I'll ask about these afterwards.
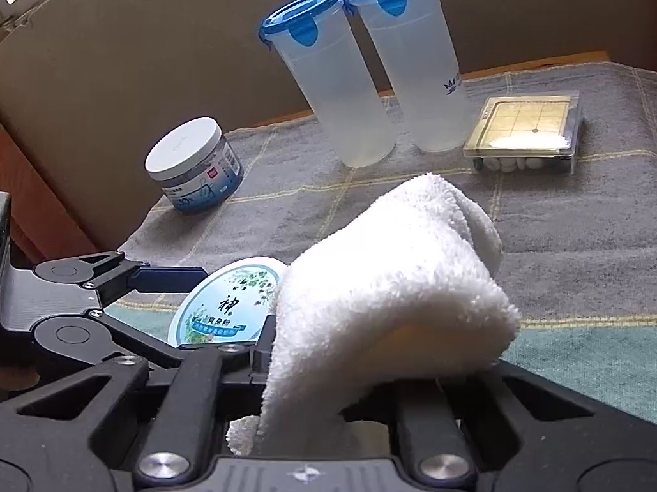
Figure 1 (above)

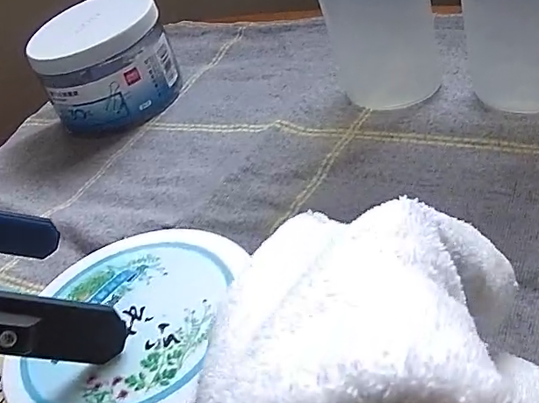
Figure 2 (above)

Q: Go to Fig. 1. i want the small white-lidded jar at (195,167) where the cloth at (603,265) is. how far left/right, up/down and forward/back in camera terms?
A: right 12 in; down 3 in; back 10 in
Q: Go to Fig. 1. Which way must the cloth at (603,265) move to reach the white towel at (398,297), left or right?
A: left
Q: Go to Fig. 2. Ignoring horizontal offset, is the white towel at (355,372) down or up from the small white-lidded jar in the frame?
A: down
